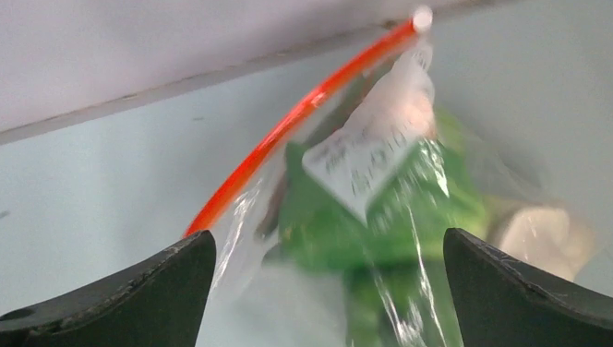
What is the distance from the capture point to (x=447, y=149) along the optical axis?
237 mm

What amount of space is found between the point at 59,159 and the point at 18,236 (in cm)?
7.7

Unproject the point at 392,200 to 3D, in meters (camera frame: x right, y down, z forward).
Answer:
(0.051, 0.016, 0.229)

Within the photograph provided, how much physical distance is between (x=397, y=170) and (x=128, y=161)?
0.26 metres

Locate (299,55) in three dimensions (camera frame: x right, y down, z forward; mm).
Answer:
(-6, -111, 381)

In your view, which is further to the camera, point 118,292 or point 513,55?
point 513,55

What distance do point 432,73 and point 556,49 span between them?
4.72 inches

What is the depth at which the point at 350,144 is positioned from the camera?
0.24 m

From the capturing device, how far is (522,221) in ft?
0.80

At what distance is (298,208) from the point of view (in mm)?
242

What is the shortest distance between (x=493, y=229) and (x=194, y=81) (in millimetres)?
288

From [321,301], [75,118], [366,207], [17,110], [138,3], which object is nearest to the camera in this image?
[366,207]

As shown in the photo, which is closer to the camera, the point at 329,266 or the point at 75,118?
the point at 329,266

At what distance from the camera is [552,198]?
13.01 inches

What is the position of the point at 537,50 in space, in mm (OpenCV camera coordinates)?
(218, -116, 362)

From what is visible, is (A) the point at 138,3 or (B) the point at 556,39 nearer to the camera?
(A) the point at 138,3

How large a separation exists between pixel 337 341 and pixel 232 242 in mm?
123

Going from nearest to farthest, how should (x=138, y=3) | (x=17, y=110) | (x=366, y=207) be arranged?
(x=366, y=207), (x=138, y=3), (x=17, y=110)

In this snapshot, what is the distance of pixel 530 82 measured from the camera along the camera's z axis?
355mm

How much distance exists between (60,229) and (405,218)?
31.2cm

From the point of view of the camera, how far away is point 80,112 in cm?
38.2

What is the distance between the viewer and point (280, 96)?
1.235 ft

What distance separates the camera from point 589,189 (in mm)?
329
